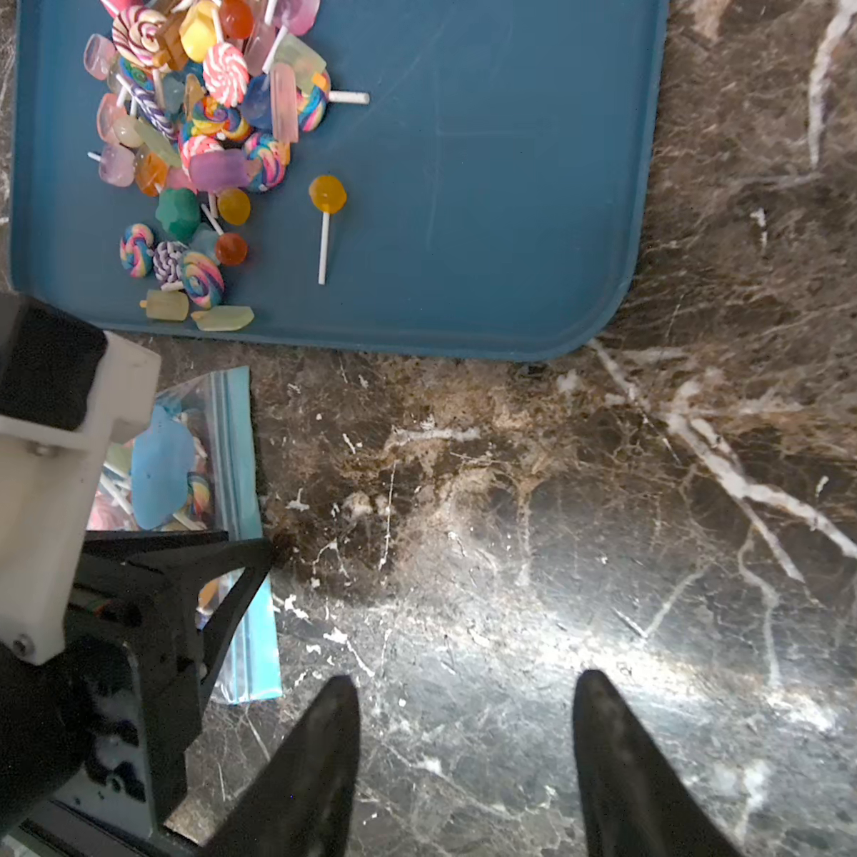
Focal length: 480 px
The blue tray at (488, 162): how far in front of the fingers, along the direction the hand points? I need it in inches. about 5.9 in
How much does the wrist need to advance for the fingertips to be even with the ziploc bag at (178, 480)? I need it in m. about 0.151 m
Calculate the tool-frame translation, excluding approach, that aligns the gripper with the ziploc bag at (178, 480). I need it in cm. 15.2 cm to the left, 5.0 cm down
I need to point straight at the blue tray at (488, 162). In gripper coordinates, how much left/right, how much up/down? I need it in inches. 0.3 in to the right, 3.5 in up
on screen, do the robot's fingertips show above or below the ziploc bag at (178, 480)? below
